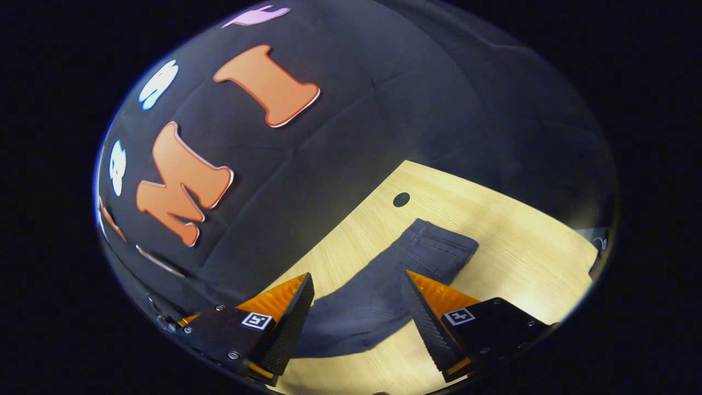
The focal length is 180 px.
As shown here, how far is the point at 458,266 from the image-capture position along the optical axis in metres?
0.256

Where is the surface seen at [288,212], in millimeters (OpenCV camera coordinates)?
(-204, 36, 536)

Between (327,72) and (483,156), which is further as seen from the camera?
(483,156)

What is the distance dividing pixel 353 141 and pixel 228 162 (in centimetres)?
37.7

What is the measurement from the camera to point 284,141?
16.56 inches

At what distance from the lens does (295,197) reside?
0.523 meters

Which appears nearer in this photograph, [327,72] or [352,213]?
[327,72]

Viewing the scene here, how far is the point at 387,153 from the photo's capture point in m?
0.599

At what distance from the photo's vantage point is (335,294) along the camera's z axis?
0.404m

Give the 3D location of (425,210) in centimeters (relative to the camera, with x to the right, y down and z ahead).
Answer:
(18.8, 2.6, 42.4)

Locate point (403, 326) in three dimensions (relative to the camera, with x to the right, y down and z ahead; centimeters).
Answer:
(9.3, 25.7, 23.2)

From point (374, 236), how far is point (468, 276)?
293 mm

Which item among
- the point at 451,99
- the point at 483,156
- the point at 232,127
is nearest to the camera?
the point at 232,127

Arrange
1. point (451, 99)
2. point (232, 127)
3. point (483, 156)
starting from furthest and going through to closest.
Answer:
point (483, 156) > point (451, 99) > point (232, 127)

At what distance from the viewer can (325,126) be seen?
1.482 ft

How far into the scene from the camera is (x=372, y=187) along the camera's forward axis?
25.34 inches

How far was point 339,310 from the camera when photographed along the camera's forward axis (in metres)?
0.351

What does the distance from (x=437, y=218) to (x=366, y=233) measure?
0.732 ft

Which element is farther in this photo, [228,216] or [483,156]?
[483,156]

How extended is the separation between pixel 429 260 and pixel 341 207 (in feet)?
1.265

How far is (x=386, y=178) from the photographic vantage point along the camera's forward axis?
65.8 cm

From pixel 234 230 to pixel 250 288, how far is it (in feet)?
1.303

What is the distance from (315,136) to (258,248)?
473 mm
